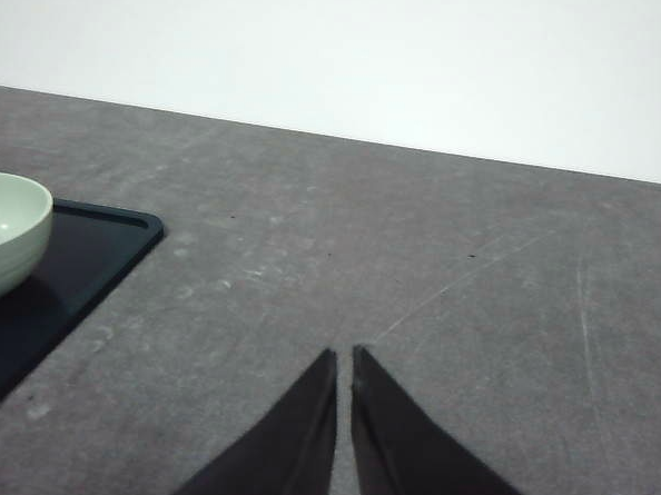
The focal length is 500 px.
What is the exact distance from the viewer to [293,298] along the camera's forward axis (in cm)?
37.5

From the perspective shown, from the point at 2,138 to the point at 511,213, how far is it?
1.914 ft

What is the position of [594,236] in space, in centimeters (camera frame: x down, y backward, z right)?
(-1.2, -52.1, 27.6)

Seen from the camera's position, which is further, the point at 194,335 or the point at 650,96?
the point at 650,96

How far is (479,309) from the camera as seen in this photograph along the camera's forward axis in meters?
0.385

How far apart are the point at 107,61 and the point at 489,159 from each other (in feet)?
1.829

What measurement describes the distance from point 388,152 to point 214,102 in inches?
10.35

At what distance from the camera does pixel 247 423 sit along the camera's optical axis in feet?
0.900

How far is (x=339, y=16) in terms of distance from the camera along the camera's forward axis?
64.7 centimetres

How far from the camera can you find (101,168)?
544mm

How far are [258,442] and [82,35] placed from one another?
783 millimetres

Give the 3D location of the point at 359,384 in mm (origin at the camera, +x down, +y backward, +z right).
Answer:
(28, -104, 6)

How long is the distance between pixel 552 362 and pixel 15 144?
592 mm

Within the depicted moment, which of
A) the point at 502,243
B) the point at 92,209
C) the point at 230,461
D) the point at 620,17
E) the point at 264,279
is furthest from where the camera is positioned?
the point at 620,17

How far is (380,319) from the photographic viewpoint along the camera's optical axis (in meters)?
0.364

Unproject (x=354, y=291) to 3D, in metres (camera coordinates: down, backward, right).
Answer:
(0.035, -0.390, 0.019)

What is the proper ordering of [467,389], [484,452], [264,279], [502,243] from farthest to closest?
1. [502,243]
2. [264,279]
3. [467,389]
4. [484,452]

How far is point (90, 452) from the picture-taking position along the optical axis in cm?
25.1

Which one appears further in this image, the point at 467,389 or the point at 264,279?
the point at 264,279

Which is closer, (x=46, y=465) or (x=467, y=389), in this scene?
(x=46, y=465)

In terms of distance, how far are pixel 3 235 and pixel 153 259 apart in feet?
0.329

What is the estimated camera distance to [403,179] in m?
0.607

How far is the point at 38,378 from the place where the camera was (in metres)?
0.287
